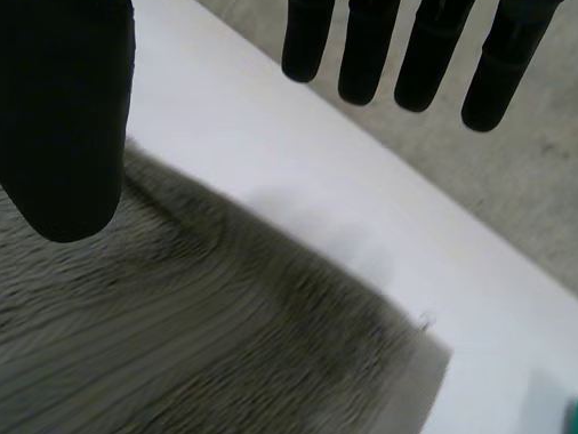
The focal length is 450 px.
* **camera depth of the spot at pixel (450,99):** 48.2 centimetres.
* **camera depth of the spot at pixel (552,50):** 41.1 centimetres.
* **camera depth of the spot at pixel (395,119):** 51.6 centimetres.
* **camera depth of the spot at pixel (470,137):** 48.6 centimetres.
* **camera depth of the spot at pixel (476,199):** 51.4 centimetres.
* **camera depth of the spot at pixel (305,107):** 49.7 centimetres.
